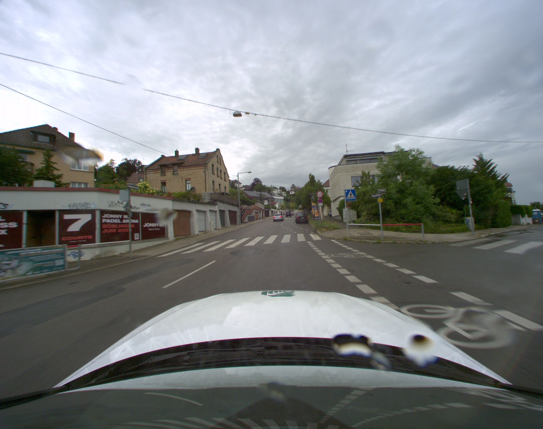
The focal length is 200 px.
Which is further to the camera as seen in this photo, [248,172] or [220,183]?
[220,183]

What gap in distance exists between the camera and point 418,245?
9898 millimetres

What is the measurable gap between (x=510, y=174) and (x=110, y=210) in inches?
1882

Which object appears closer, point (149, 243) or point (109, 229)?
point (109, 229)

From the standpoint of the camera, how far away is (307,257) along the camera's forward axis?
7635 mm

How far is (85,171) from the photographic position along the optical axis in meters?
25.6

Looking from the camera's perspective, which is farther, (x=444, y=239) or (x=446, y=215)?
(x=446, y=215)

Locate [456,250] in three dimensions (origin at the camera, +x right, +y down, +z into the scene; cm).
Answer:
(736, 147, 827)

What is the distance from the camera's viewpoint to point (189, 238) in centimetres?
1672

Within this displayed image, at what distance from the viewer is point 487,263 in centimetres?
576

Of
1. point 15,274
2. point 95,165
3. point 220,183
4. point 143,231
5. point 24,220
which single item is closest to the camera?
point 15,274

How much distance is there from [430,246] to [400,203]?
807 centimetres

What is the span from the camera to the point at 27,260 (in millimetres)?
6445

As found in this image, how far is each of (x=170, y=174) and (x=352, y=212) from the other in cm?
3090

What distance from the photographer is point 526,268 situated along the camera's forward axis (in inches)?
202

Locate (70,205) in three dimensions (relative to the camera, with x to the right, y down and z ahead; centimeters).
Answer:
(-991, -39, 982)

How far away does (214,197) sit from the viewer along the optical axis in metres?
26.1

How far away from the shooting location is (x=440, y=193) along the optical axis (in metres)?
19.2

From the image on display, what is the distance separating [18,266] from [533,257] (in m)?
16.0

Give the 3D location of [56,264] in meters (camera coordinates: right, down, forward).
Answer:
(-7.59, 1.73, 7.04)

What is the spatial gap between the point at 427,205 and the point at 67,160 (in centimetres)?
3840

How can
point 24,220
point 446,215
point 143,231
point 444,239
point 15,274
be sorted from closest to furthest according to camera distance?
1. point 15,274
2. point 24,220
3. point 444,239
4. point 143,231
5. point 446,215

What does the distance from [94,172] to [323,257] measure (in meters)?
32.2
